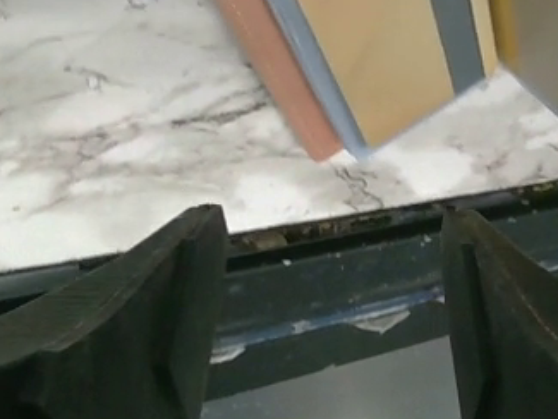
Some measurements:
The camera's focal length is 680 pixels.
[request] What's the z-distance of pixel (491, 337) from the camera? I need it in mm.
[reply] About 103 millimeters.
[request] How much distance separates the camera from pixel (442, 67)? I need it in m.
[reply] Its depth is about 0.213 meters.
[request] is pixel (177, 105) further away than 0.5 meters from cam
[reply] no
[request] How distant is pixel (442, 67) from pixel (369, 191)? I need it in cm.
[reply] About 8.1 centimeters, straight-line.
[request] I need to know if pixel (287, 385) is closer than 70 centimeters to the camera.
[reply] yes
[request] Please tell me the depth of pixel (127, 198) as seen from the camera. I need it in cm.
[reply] It's 23.9 centimeters away.
